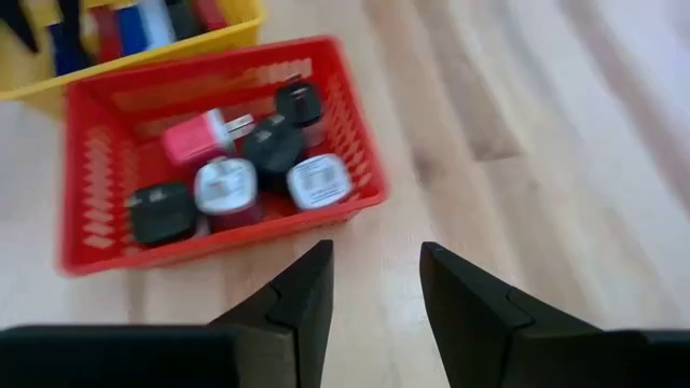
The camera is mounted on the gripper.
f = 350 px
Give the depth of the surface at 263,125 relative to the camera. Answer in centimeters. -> 20.3 centimeters or so.
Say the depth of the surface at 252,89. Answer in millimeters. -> Somewhere near 226 millimeters.
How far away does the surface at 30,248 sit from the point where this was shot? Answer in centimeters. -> Its depth is about 20.9 centimeters.
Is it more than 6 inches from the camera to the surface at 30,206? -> yes
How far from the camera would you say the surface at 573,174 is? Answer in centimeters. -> I'd say 24.8 centimeters.
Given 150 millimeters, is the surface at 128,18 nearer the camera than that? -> no
